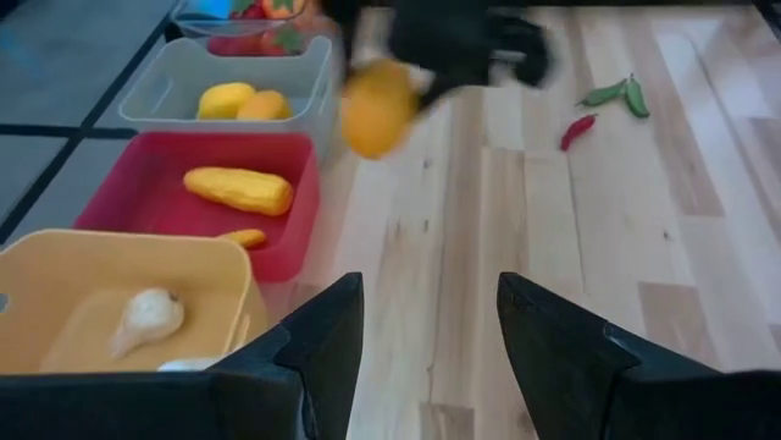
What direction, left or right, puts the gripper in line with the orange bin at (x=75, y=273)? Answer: The answer is left.
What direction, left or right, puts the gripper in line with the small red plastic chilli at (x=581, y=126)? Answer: The answer is right.
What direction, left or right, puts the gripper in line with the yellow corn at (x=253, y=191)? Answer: The answer is left.
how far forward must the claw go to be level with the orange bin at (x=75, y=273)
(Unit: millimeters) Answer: 199 mm along the approach axis.
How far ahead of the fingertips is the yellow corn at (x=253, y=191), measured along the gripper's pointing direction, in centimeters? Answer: Roughly 26.0 cm ahead of the tips.
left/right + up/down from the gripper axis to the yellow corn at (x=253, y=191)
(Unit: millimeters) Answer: You'd move 143 mm to the left and 42 mm down.
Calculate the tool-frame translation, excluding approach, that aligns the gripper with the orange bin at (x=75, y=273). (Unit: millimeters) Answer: In the gripper's own frame, pointing the fingers straight at the orange bin at (x=75, y=273) calls for a shift of 281 mm to the left and 96 mm down.
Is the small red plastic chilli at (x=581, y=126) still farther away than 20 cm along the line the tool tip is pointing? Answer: Yes.
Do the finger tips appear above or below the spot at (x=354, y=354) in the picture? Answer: In the picture, the finger tips are above the spot at (x=354, y=354).
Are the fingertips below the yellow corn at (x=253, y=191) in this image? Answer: Yes.
